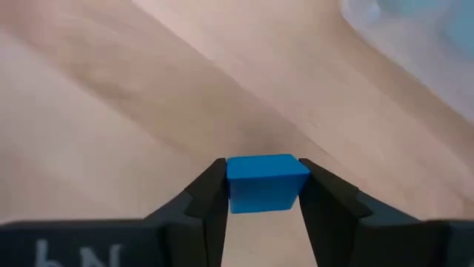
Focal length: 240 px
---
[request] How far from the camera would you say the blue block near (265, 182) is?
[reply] Approx. 3.4 inches.
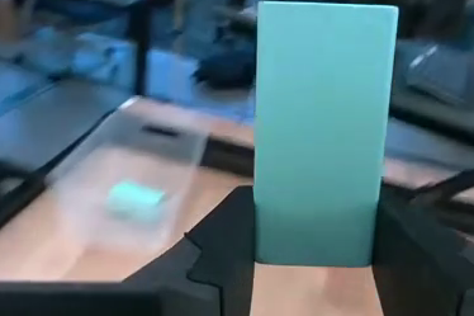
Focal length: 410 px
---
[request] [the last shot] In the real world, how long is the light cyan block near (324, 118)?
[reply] Approx. 2.5 inches.
